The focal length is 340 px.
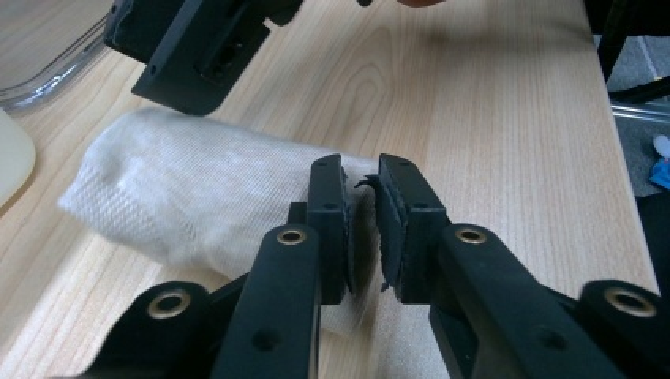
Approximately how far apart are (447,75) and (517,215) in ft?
0.280

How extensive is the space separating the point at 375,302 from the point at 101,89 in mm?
181

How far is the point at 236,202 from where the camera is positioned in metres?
0.096

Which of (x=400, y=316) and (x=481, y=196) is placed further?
(x=481, y=196)

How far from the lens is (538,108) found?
6.44 inches

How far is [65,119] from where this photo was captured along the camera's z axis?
172 millimetres

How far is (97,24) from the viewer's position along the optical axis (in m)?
0.216

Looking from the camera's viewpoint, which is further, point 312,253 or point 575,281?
point 575,281

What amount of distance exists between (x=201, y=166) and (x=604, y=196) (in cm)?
15.0

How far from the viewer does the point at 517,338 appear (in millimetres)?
47

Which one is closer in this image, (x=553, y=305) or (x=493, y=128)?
(x=553, y=305)

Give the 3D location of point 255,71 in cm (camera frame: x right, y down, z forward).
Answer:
(-4.4, -6.5, 18.7)

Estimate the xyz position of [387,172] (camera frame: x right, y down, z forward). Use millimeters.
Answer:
(14, -5, 93)

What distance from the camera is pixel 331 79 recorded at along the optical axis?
0.181m

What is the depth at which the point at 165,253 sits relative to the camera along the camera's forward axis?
99 mm

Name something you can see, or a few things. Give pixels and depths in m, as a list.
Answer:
- white sock [180, 190]: 0.103 m

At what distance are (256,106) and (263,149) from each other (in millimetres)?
77

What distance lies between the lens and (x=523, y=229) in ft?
0.422
